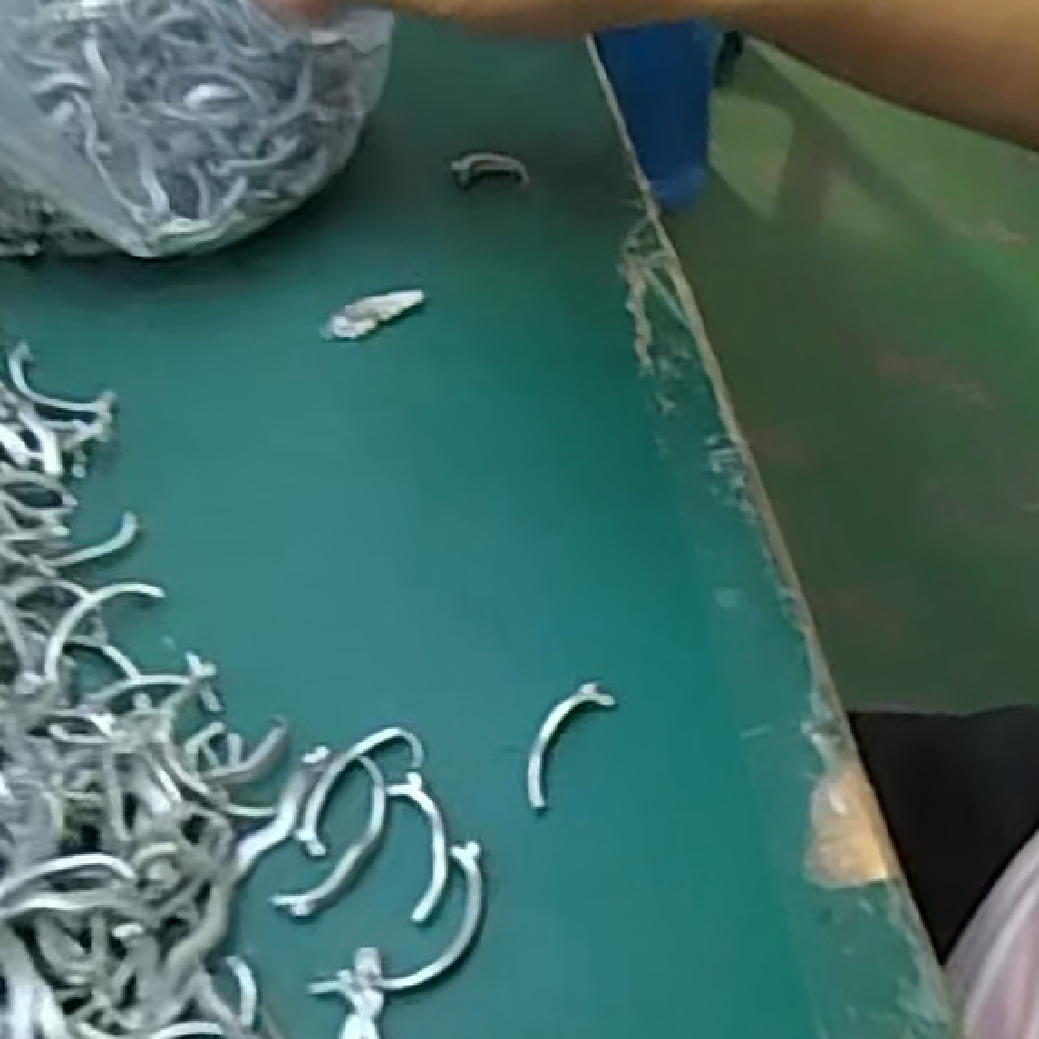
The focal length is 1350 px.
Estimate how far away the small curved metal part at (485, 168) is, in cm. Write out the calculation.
Edges: (449, 172), (527, 168)
Physical span ≈ 2.4 cm
Span in pixels = √((527 - 449)² + (172 - 168)²) = 78 px
Distance = focal length · physical span / span in pixels = 1350 · 2.4 / 78 = 41.5 cm
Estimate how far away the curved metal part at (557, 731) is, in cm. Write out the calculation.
Edges: (607, 690), (528, 806)
Physical span ≈ 3.1 cm
Span in pixels = √((607 - 528)² + (806 - 690)²) = 140 px
Distance = focal length · physical span / span in pixels = 1350 · 3.1 / 140 = 29.9 cm
